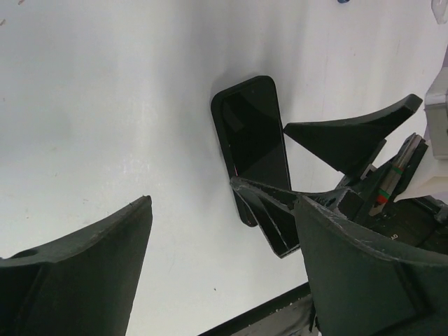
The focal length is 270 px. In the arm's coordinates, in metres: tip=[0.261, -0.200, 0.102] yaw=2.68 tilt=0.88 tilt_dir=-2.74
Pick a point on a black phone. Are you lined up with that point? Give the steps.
Black phone: at (245, 108)
Spot straight below the gripper: (149, 168)
Gap right in the picture ~ 0.094 m
Gap up in the picture ~ 0.045 m
Picture right, in the arm's axes = (cos(yaw), sin(yaw)) = (cos(2.68), sin(2.68)) = (-0.895, 0.445)
Picture up, in the arm's axes = (-sin(yaw), cos(yaw)) = (-0.445, -0.895)
Move = gap right * picture right + gap up * picture up = 0.094 * (-0.895, 0.445) + 0.045 * (-0.445, -0.895) = (-0.104, 0.002) m
Goal = tip + move = (0.261, -0.200) + (-0.104, 0.002) = (0.157, -0.198) m
Length of the move = sqrt((-0.104)**2 + 0.002**2) = 0.104 m
Lined up (within 0.02 m)? 0.104 >= 0.02, so no
